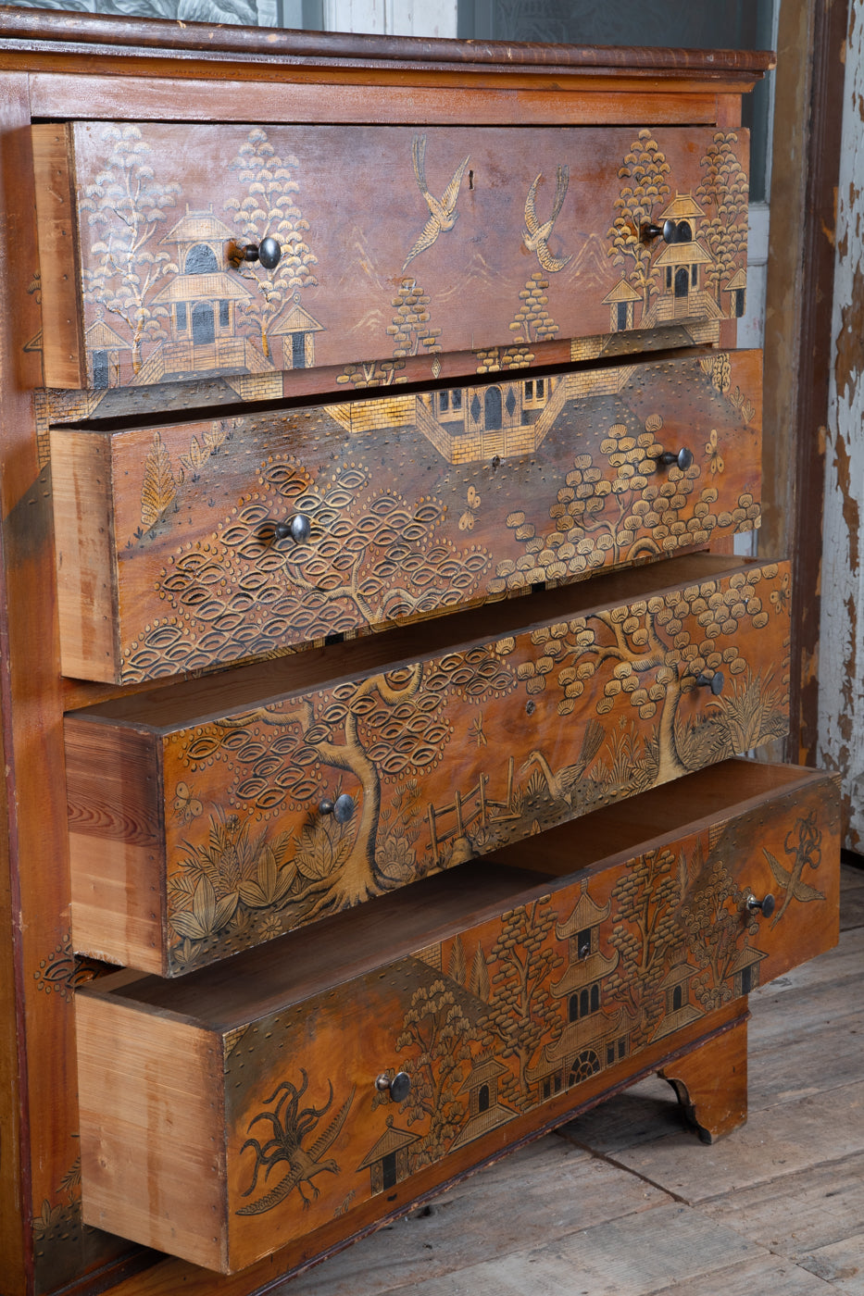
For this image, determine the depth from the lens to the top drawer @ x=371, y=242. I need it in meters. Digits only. 2.50
